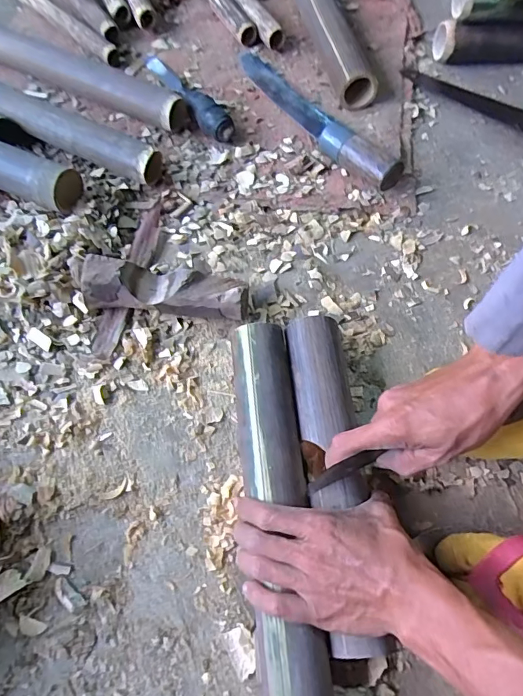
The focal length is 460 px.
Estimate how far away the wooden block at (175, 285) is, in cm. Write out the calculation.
Edge pixels: (80, 280), (248, 294)
True span ≈ 17.5 cm
Span in the image = sqrt((248 - 80)^2 + (294 - 280)^2) = 169 px
Distance from the camera = focal length * true span / span in the image = 460 * 17.5 / 169 = 47.6 cm
